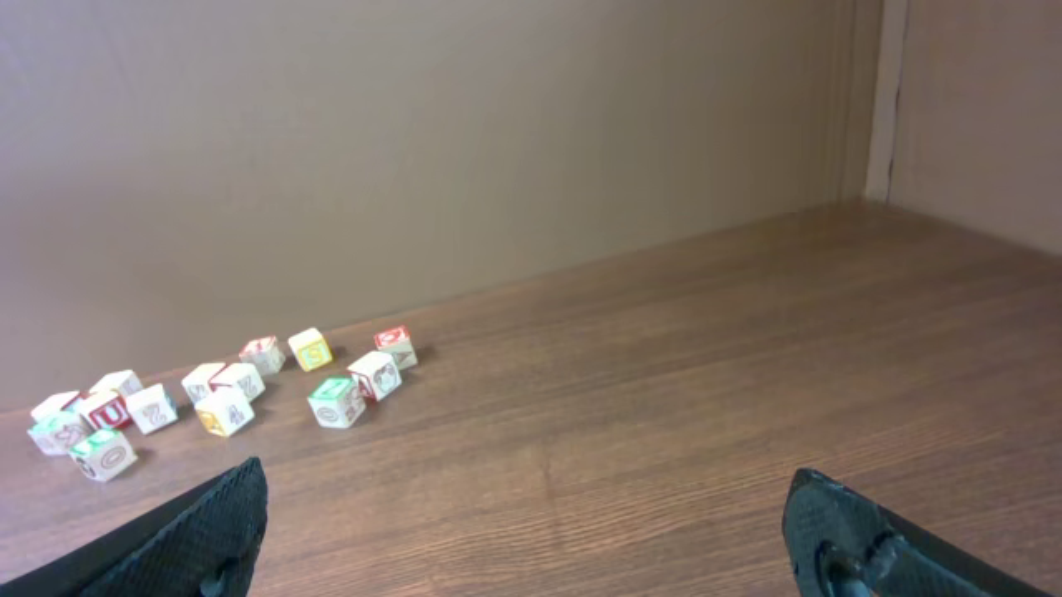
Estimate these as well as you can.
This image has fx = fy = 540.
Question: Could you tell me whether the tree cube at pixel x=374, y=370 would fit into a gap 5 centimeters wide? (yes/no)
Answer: Yes.

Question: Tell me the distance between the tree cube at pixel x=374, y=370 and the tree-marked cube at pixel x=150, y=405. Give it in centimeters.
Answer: Around 22.1 centimeters.

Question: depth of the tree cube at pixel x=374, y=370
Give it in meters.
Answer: Around 0.458 meters.

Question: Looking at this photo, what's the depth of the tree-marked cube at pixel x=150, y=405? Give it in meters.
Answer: Around 0.489 meters.

